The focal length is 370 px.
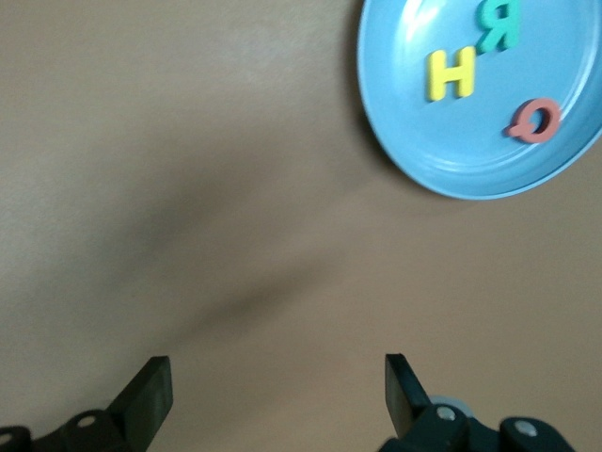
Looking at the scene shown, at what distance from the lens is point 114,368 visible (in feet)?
0.975

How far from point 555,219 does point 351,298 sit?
0.612ft

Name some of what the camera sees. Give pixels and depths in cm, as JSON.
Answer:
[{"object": "red rounded letter", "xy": [536, 119], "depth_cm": 26.8}]

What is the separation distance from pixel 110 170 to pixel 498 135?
0.278 m

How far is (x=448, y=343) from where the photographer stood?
1.103ft

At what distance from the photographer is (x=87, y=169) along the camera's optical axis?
0.243 metres

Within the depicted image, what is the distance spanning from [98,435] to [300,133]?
206mm

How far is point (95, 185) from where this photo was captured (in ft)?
0.811

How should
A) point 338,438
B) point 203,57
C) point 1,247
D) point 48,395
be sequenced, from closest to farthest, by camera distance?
1. point 203,57
2. point 1,247
3. point 48,395
4. point 338,438

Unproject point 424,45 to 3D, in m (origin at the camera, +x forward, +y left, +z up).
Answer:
(0.241, -0.081, 0.121)

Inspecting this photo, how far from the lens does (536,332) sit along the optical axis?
34.7cm

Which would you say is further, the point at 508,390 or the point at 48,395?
the point at 508,390

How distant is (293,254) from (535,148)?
201 mm

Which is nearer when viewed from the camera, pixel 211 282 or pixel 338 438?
pixel 211 282

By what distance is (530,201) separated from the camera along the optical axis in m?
0.298

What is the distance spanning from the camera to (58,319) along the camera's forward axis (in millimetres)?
276

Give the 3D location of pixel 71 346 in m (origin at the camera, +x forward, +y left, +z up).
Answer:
(0.285, 0.183, -0.094)

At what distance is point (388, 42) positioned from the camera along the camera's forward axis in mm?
234
